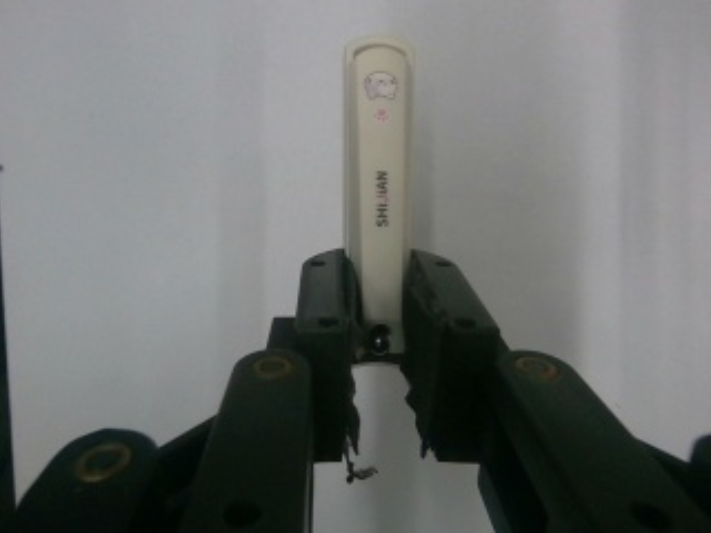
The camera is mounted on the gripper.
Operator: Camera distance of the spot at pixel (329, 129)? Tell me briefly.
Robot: The spot at pixel (329, 129) sits 187 millimetres from the camera.
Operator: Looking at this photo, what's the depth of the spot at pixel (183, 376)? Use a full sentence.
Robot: As far as I can tell, the spot at pixel (183, 376) is 182 millimetres from the camera.
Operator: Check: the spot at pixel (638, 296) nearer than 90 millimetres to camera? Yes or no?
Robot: no
